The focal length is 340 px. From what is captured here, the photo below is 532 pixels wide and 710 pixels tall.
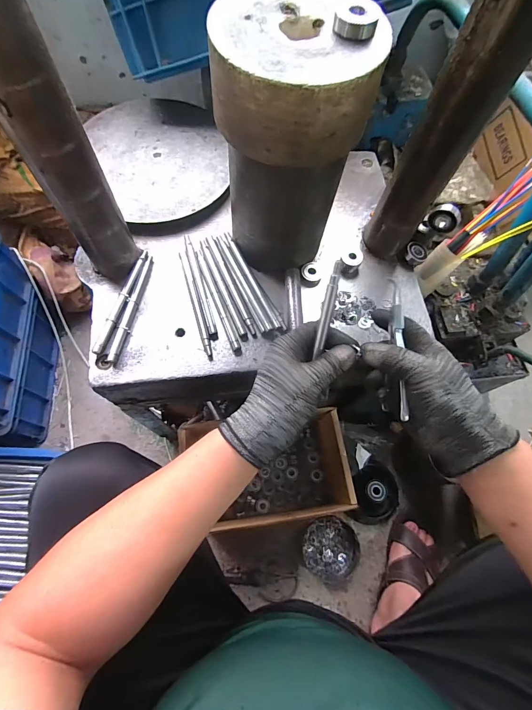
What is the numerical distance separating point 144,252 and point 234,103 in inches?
10.19

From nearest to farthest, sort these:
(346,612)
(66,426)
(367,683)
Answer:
1. (367,683)
2. (346,612)
3. (66,426)

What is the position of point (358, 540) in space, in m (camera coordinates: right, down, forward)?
(0.209, 0.423, 0.768)

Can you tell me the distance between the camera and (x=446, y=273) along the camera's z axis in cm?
53.9

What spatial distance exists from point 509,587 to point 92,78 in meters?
1.19

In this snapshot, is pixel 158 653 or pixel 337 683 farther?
pixel 158 653

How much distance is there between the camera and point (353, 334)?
461mm

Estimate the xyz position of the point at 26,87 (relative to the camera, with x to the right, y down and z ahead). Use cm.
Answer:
(-18.1, -20.1, 25.0)

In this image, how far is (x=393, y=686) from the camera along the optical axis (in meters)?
0.30

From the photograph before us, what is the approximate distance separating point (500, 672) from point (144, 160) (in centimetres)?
77.8

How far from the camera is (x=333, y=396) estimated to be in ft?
2.43

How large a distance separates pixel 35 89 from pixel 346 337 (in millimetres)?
333

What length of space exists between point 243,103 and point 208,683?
49.8 centimetres

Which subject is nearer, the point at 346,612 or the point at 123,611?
the point at 123,611

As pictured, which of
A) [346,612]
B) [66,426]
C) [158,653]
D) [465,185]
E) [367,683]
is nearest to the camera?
[367,683]

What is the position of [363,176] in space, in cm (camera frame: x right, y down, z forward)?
(16.3, -30.1, 57.5)

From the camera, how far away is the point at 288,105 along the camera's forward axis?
0.845ft

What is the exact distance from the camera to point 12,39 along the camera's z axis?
0.23 m

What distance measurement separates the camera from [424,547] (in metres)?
0.73

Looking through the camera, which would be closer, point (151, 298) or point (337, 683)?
point (337, 683)

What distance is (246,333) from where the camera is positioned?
44.4cm

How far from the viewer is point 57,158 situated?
31.5cm

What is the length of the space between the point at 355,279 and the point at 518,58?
0.26 m
